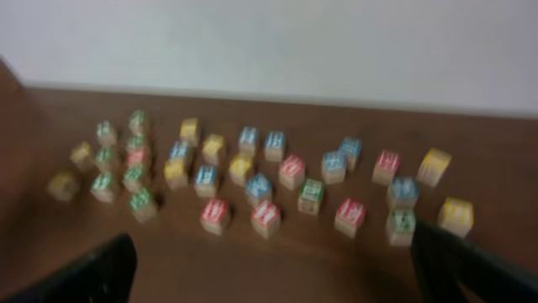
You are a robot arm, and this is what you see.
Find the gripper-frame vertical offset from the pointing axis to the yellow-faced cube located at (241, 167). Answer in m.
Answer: down: 0.141 metres
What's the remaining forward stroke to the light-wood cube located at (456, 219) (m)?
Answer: 0.203 metres
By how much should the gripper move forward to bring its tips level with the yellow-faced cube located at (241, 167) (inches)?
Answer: 12.8 inches
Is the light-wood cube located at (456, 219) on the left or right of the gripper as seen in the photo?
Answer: right
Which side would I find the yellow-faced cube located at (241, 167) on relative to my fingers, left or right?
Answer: left
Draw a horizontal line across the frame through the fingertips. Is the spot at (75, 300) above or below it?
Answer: below
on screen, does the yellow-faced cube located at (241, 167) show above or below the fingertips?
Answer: above
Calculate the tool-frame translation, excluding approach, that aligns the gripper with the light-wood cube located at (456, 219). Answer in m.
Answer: right: 0.238 metres; down: 0.149 metres
